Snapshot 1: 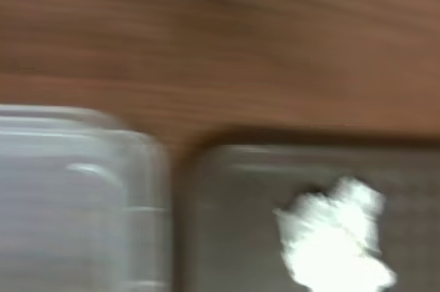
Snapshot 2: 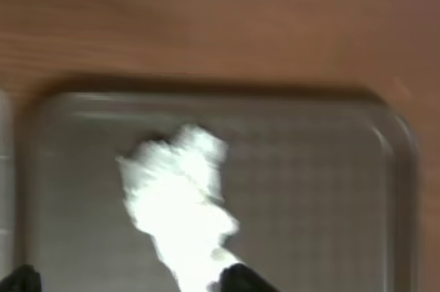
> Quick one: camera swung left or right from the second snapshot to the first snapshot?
left
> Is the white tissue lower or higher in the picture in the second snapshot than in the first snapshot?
higher
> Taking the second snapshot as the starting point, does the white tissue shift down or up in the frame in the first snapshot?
down
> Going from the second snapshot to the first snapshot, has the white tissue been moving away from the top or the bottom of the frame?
the top
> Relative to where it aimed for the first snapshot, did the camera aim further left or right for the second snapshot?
right
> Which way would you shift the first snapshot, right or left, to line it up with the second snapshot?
left
